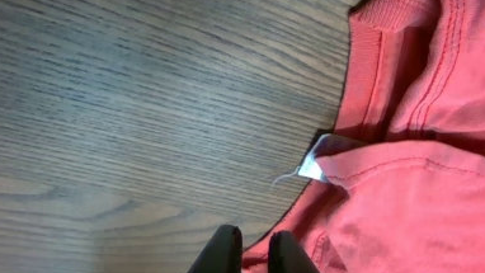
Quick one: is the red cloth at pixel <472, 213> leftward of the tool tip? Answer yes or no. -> no
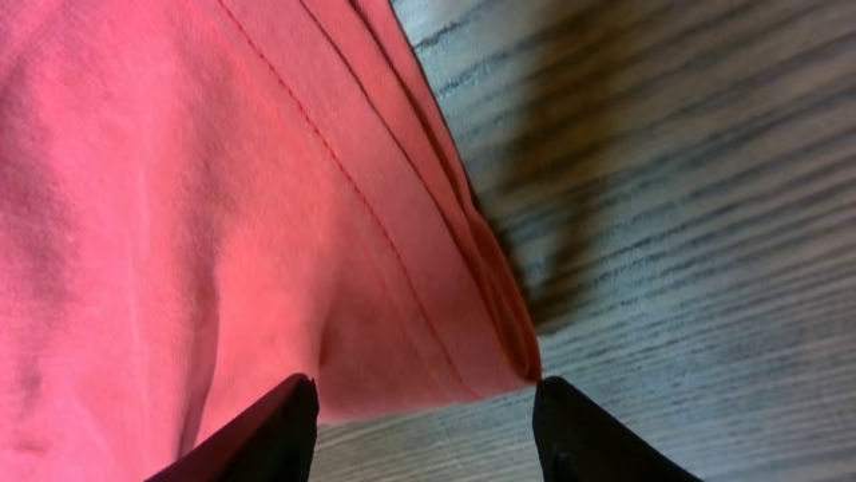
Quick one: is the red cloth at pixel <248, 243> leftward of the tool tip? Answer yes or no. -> yes
